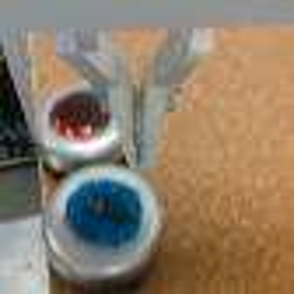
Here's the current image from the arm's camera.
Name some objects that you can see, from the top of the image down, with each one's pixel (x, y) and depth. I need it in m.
silver tin with red top: [71, 127], 0.238 m
silver tin with blue top: [103, 222], 0.197 m

